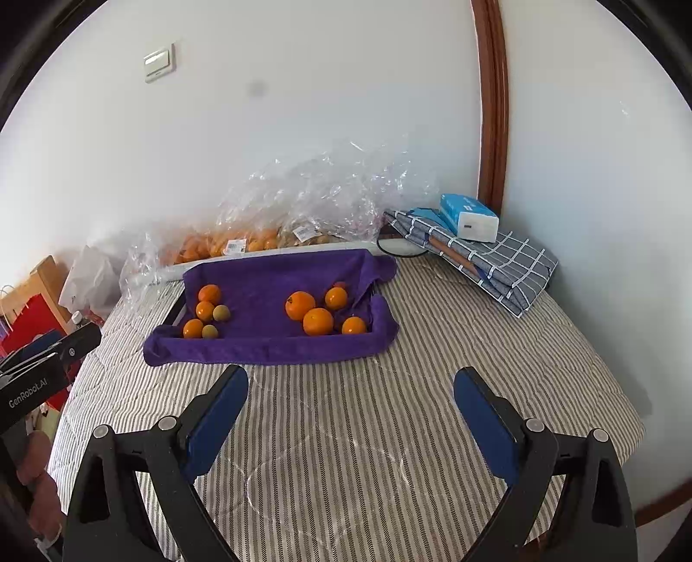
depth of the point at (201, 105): 41.7 cm
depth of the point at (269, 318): 38.1 cm
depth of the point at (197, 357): 31.7 cm
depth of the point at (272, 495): 19.1 cm
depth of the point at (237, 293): 43.5 cm
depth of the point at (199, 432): 6.6 cm
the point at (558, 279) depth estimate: 45.2 cm
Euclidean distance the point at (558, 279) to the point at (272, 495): 62.7 cm
